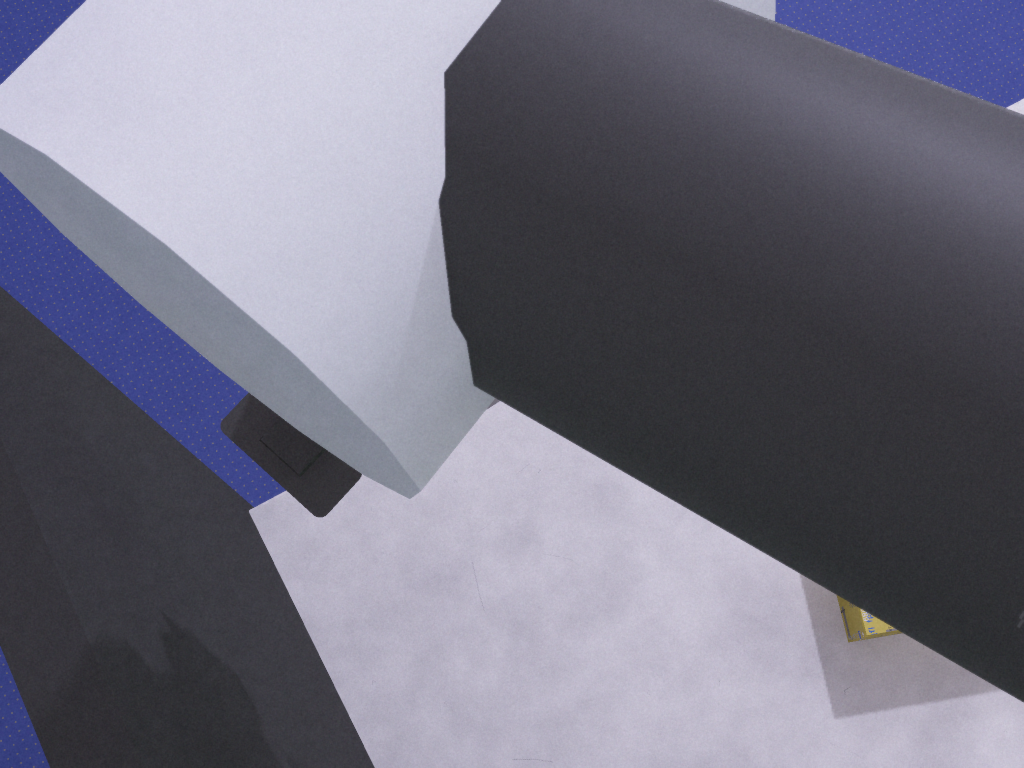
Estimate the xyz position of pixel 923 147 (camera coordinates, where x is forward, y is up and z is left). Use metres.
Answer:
(0.148, 0.031, -0.053)

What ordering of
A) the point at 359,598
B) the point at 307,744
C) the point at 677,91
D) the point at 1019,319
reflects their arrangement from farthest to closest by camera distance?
the point at 359,598 > the point at 307,744 > the point at 677,91 > the point at 1019,319

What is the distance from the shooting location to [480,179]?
6.51 inches

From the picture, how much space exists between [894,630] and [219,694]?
1.366ft

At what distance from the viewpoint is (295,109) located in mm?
160

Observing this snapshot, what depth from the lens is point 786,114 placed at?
0.153 m

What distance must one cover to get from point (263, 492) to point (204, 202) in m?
1.233

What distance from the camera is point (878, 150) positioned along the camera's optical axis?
0.486 feet

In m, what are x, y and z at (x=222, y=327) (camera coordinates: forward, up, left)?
(0.188, 0.009, 0.047)

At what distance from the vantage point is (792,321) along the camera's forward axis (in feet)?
0.480

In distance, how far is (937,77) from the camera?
4.955 ft

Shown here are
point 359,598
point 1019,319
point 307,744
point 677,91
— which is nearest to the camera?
point 1019,319

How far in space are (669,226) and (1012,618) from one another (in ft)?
0.215

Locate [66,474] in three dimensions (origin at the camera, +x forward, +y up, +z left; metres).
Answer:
(0.350, -0.028, 0.136)

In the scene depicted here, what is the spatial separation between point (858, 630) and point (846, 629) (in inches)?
0.94

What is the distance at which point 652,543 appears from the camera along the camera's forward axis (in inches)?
28.09

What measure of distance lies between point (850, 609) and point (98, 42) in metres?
0.601

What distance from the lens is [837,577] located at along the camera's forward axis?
0.525 feet

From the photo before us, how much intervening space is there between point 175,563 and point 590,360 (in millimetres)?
313

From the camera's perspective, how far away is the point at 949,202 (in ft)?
0.470

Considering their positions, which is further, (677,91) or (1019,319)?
(677,91)

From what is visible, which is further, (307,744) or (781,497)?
(307,744)

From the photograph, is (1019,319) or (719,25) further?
(719,25)
